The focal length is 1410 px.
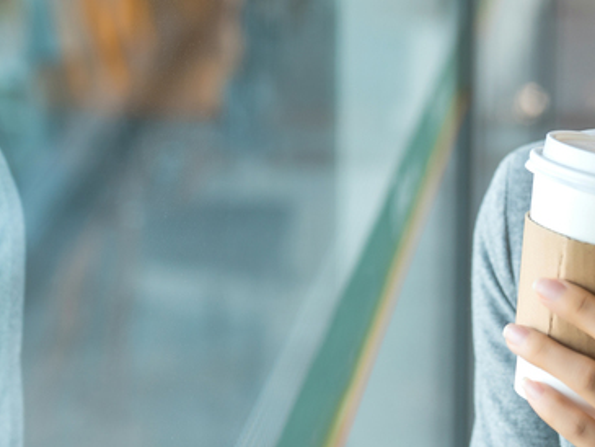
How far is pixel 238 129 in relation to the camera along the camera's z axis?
148 inches

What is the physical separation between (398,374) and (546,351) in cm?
108

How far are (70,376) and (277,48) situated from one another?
39.3 inches

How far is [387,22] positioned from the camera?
2.20 metres

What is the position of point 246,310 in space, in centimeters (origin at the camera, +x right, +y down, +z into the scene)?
(-7, 13, 214)

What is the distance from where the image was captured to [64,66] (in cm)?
631

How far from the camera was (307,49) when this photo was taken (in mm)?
2737

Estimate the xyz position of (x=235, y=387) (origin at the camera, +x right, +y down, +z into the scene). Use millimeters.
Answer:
(-77, 209, 1848)

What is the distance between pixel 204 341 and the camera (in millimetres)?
2524

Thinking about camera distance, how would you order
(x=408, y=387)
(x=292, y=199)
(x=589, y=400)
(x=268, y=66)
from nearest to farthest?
1. (x=589, y=400)
2. (x=408, y=387)
3. (x=292, y=199)
4. (x=268, y=66)

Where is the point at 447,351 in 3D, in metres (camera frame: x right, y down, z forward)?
(0.22, 0.19, 2.08)

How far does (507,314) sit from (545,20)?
4091 mm

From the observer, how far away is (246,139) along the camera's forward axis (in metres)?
3.40

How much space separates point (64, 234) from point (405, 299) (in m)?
3.06

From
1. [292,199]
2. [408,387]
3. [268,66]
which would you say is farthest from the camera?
[268,66]

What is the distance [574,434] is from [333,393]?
2.16ft

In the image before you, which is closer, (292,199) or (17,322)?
(17,322)

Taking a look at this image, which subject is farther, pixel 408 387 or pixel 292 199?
pixel 292 199

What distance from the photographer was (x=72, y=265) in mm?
4109

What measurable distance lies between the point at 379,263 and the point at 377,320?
70 mm

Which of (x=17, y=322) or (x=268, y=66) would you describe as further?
(x=268, y=66)

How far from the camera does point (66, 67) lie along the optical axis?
631 centimetres

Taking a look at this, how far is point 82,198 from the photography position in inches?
191
